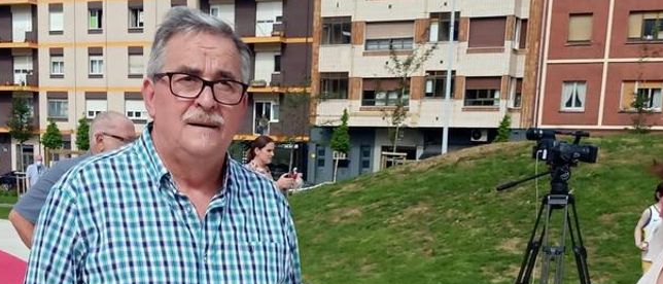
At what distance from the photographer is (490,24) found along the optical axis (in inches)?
1065

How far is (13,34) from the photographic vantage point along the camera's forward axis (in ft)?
108

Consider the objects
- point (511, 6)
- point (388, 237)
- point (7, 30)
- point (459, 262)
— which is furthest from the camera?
point (7, 30)

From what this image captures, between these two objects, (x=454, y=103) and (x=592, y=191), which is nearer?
(x=592, y=191)

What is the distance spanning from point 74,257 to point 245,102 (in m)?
0.60

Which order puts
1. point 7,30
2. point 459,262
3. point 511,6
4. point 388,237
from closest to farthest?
point 459,262
point 388,237
point 511,6
point 7,30

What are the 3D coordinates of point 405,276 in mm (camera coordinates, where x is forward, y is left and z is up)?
(8465, -982, -1851)

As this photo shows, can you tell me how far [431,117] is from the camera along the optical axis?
27.6 metres

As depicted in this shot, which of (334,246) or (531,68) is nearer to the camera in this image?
(334,246)

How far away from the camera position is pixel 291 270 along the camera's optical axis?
186 centimetres

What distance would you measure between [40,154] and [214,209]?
114 ft

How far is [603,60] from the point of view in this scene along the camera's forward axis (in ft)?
87.1

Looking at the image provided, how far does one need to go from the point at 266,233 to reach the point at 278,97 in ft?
92.8

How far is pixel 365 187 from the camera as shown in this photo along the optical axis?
14.6m

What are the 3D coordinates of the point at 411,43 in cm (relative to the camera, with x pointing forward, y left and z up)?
(2780, -348, 441)

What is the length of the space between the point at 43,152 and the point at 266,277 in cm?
3459

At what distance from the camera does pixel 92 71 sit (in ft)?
104

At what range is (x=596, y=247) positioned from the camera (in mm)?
9104

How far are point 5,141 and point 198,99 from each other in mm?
36788

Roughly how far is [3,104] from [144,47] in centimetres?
1013

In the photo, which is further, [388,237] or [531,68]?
[531,68]

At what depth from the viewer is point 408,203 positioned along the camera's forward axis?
12317 mm

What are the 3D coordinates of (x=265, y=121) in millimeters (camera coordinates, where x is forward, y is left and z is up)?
(27807, 3137, 920)
